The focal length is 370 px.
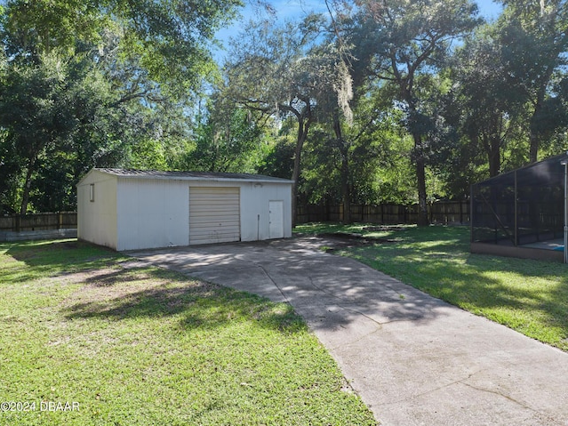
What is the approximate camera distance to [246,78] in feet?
47.7

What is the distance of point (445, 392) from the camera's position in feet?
9.06

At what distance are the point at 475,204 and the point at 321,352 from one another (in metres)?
8.45

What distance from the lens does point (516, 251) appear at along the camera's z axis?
30.2 ft

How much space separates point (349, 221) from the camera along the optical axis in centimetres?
2233

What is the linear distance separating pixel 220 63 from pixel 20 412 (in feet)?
49.2

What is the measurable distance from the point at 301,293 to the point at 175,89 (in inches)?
379

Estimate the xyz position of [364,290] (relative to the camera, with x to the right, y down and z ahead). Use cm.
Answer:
(130, 124, 588)

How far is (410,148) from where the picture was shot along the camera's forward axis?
20.3 m

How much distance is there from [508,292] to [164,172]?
10.3 metres

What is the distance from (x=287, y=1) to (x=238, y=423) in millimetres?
6592

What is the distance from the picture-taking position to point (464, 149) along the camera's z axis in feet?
56.6

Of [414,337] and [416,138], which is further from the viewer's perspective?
[416,138]

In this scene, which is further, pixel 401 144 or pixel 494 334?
pixel 401 144

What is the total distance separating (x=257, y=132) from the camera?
19.0m

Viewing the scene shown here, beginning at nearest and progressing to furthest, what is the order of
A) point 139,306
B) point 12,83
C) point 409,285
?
point 139,306 → point 409,285 → point 12,83

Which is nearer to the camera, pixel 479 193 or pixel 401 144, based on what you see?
pixel 479 193

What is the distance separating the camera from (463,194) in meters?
20.7

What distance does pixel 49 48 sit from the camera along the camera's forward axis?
8.97m

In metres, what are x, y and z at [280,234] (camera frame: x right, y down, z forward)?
(-0.14, 0.82, 14.02)

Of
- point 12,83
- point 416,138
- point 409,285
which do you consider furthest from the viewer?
point 416,138

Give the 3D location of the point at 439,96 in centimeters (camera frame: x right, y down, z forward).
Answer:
(711, -532, 1674)

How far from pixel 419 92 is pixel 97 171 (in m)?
15.5
